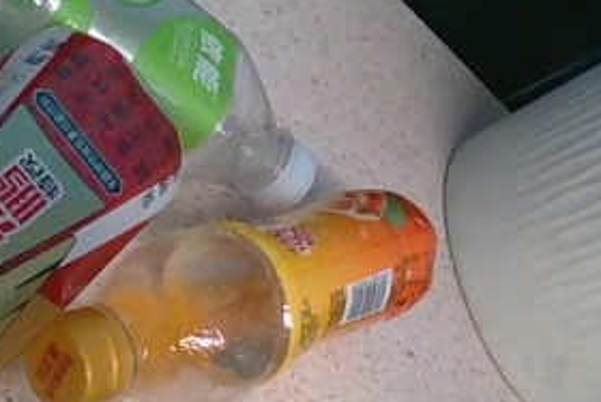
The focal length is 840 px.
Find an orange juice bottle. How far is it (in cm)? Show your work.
Location: (213, 306)
Endpoints: (212, 223), (251, 386)
Size in the image = √((251 − 212)² + (386 − 223)²) = 168 px
True size ≈ 5.8 cm
Distance = focal length × true size ÷ size in the image = 840 × 5.8 ÷ 168 = 29.0 cm
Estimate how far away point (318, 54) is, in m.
0.49
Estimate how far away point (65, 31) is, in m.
0.25
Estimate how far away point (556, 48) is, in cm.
66.0
